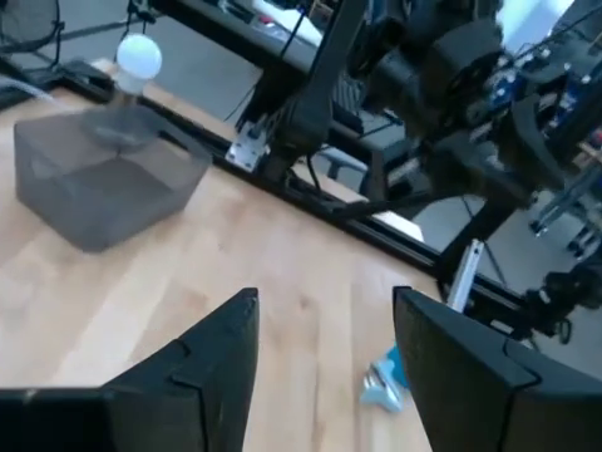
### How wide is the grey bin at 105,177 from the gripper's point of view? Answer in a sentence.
In reality, the grey bin at 105,177 is 21.8 centimeters wide.

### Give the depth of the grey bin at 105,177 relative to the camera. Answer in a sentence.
From the viewpoint of this photo, the grey bin at 105,177 is 52.4 centimeters away.

